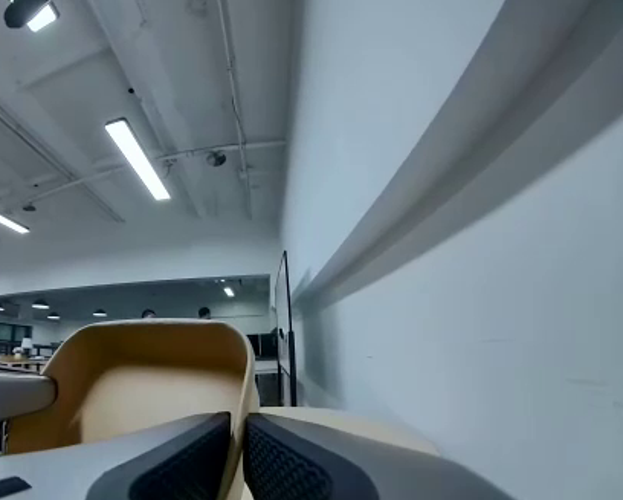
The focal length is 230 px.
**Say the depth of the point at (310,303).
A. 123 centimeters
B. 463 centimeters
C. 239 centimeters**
C

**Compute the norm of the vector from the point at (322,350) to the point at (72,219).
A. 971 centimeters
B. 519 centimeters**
B

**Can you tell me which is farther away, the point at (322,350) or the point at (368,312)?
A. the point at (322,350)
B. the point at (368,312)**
A

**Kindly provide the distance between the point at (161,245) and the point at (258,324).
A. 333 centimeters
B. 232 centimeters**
A

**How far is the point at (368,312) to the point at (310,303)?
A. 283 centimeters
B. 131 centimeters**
B

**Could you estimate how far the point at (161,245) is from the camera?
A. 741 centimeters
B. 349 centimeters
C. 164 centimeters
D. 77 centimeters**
B

